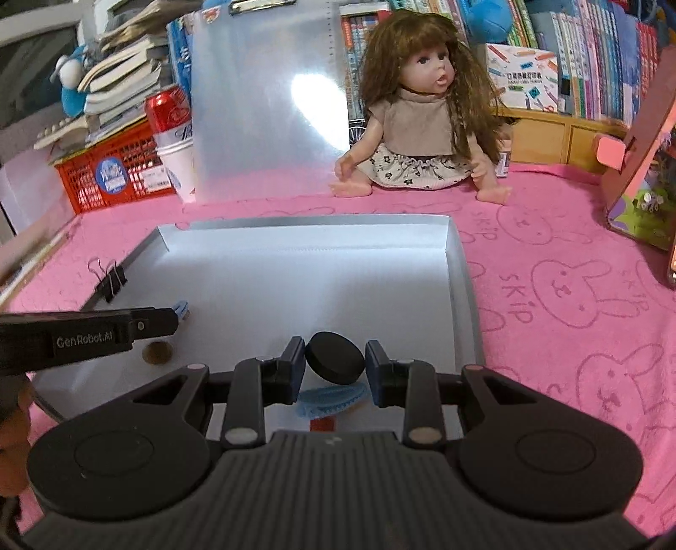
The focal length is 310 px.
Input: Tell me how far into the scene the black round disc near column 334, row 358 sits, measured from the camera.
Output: 13 cm
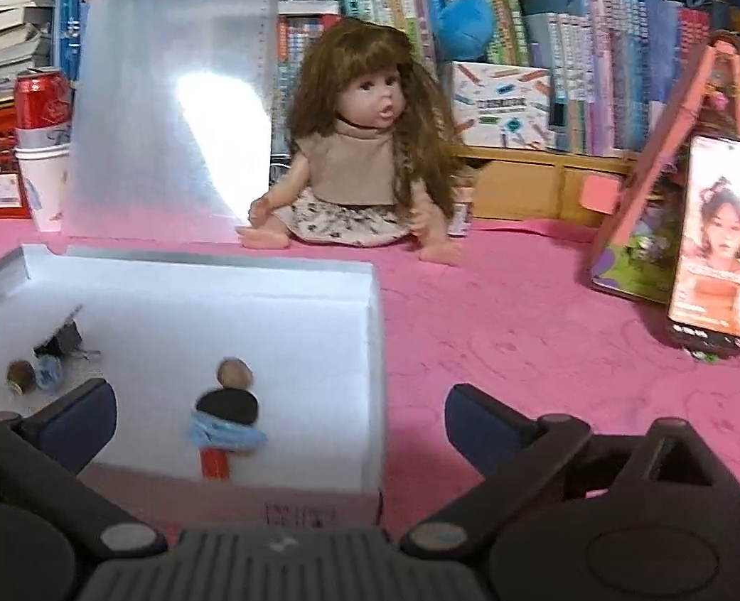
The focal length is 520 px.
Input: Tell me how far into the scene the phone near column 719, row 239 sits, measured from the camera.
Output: 36 cm
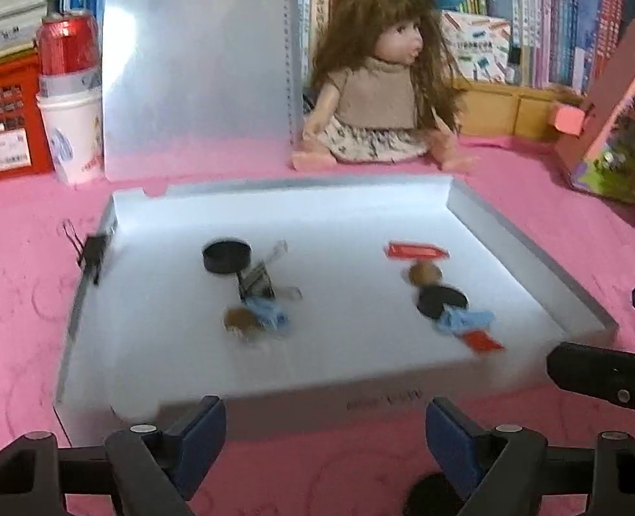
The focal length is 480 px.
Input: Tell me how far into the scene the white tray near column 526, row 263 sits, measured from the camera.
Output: 34 cm
